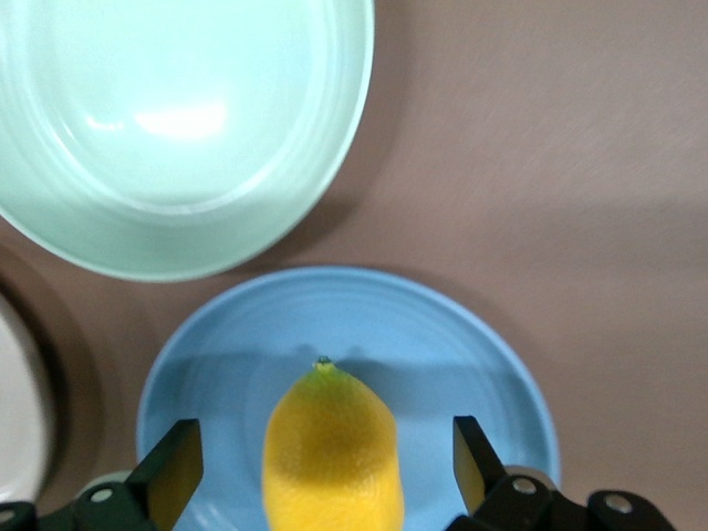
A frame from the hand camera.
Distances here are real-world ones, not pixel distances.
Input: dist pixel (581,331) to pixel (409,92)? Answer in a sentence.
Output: I'd say 5.2 inches.
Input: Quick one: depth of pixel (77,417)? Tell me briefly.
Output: 9.7 inches from the camera.
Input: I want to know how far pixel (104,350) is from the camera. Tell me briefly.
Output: Close to 9.2 inches.
